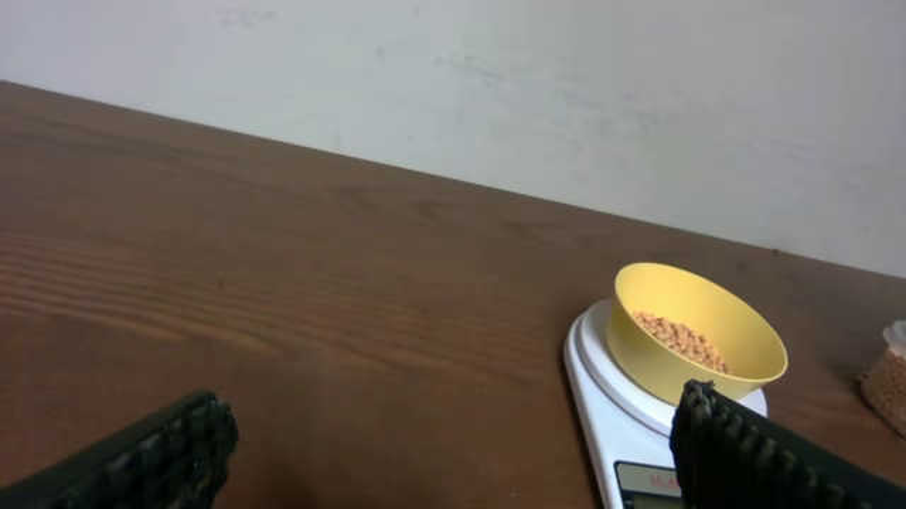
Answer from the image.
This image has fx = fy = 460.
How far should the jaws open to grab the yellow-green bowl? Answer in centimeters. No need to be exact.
11
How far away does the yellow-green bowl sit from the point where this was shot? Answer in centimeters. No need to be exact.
37
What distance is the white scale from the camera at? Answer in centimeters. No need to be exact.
30
